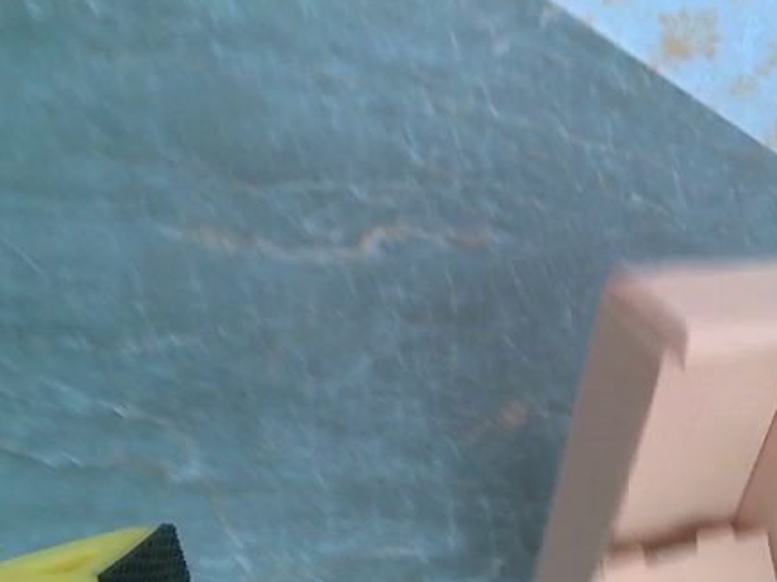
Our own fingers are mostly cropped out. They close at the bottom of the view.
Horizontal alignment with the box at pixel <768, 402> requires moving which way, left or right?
right

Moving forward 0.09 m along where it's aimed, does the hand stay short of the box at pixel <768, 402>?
yes

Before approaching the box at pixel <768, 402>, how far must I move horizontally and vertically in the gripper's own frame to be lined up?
right by 0.114 m and down by 0.086 m

